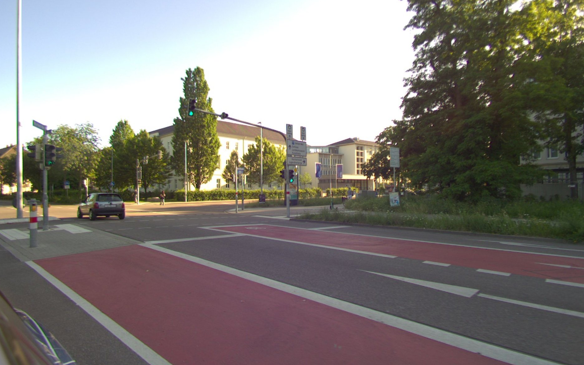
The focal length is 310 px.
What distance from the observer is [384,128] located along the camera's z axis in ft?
145

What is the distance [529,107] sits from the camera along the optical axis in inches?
707

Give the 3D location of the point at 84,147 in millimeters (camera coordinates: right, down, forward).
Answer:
(-26031, -4254, 38649)

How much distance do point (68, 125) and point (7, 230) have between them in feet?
141

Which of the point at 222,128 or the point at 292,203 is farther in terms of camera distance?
the point at 222,128

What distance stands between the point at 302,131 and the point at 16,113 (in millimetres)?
15480

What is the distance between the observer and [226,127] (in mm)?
71257

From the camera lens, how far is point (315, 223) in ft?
54.7

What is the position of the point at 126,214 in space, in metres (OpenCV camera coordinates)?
(-8.29, 1.57, 15.41)

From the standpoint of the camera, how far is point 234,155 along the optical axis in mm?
56404

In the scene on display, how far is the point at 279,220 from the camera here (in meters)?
18.4

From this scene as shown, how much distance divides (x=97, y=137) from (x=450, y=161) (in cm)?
4327

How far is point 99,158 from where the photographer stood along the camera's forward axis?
40863 mm

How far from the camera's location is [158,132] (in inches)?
2721

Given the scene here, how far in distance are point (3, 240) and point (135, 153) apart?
41.9m

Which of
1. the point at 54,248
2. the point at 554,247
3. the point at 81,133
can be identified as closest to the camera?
the point at 54,248

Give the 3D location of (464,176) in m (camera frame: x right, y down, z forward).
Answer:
(9.54, -0.31, 17.28)

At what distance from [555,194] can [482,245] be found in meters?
32.6

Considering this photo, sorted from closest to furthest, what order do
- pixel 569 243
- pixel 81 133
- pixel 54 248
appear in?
pixel 54 248, pixel 569 243, pixel 81 133

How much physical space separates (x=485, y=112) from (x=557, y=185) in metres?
21.5

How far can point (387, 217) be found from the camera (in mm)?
14753

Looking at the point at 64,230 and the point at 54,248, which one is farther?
the point at 64,230

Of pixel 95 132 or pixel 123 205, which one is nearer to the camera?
pixel 123 205
